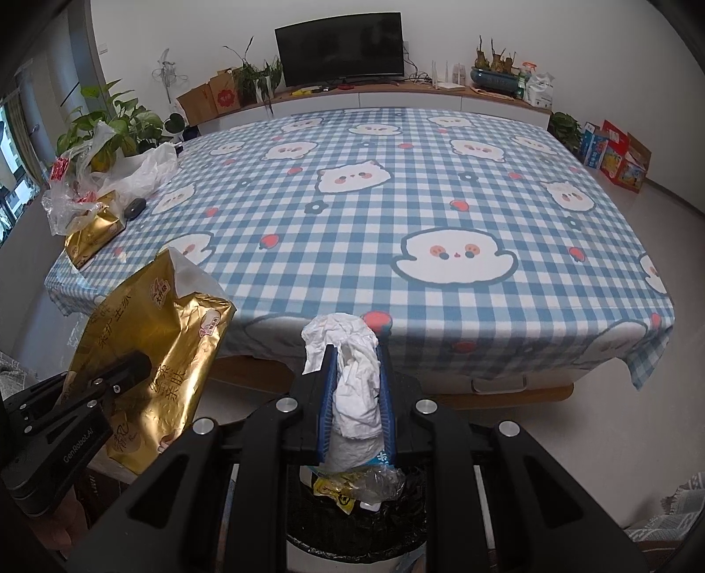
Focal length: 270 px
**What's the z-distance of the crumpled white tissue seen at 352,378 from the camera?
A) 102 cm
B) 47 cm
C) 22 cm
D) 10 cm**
D

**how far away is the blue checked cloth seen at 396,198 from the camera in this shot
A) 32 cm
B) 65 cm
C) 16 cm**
A

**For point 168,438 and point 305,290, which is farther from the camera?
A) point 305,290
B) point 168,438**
A

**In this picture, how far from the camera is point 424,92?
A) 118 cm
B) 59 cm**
A

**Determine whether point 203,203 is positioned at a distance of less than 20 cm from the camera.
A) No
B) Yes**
A

